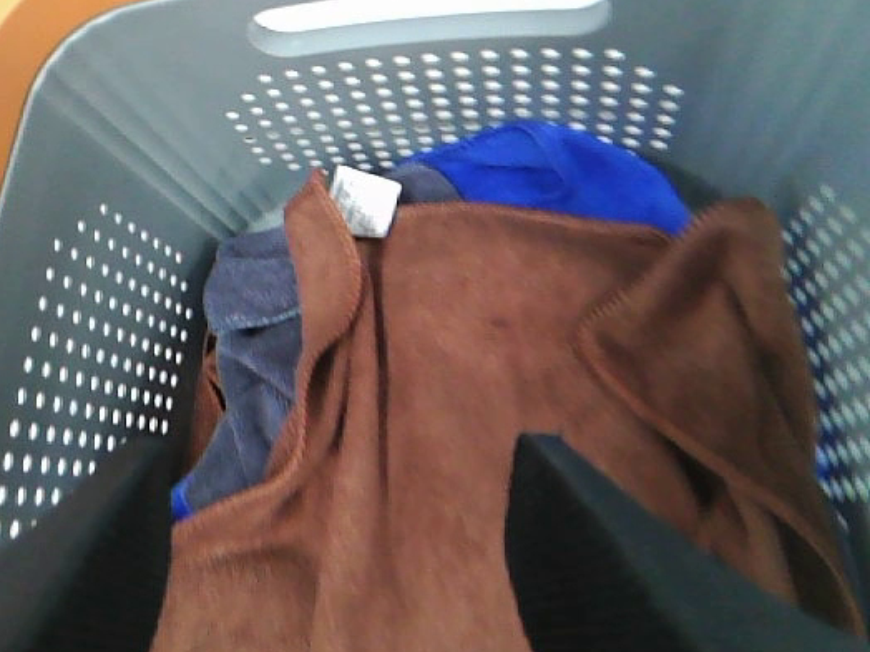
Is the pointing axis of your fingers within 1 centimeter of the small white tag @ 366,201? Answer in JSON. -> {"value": false}
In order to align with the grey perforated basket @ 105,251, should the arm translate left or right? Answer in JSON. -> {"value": "left"}
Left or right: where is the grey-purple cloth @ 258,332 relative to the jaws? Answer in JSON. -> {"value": "left"}
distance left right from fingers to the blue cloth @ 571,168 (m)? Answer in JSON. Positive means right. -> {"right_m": 0.096}
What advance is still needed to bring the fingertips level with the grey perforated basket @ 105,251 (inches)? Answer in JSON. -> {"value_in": 7.6}
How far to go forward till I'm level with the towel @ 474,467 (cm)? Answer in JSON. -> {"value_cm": 13.0}
